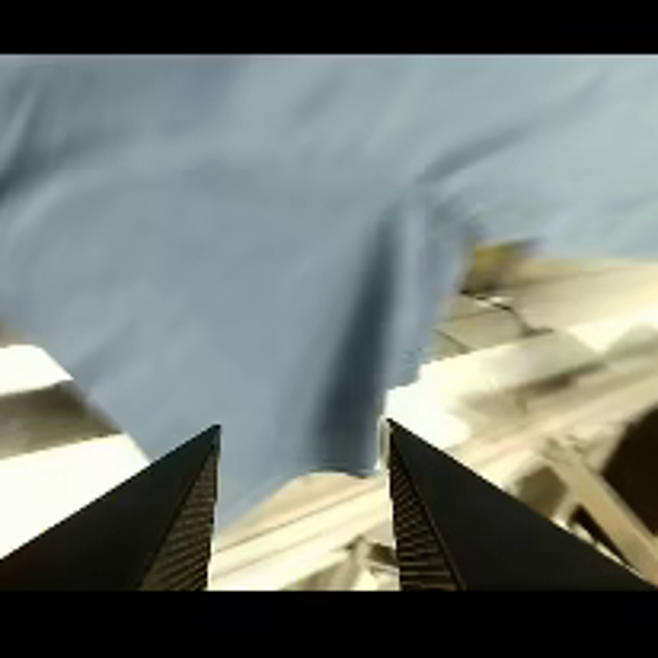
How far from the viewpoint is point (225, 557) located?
422 millimetres

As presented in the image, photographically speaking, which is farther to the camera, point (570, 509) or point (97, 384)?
point (570, 509)

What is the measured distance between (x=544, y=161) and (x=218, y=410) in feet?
0.679

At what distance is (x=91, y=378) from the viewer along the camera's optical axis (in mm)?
284

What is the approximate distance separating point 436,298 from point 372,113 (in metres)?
0.132

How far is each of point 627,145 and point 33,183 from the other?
1.103 ft

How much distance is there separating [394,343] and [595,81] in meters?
0.161

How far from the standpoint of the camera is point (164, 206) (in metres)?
0.261

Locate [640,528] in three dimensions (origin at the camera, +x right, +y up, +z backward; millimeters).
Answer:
(203, -131, -509)

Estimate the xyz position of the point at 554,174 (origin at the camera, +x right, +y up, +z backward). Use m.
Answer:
(0.118, 0.082, -0.409)

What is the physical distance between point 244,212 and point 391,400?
0.170m

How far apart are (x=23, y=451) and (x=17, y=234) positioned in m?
0.093

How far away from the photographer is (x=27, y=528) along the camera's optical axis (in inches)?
12.14

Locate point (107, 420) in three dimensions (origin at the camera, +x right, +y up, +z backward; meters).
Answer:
(-0.088, -0.036, -0.302)

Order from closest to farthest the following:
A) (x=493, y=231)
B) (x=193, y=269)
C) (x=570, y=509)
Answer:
(x=193, y=269) → (x=493, y=231) → (x=570, y=509)

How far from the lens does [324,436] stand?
0.409 m

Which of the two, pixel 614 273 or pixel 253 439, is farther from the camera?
pixel 614 273

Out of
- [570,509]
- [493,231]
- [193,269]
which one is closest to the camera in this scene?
[193,269]

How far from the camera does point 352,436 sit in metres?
0.417

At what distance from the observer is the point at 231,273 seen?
0.983ft

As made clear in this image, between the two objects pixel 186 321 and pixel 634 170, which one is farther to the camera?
pixel 634 170

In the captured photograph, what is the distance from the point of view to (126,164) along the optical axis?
24.3cm

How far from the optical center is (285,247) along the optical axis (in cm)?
31.1
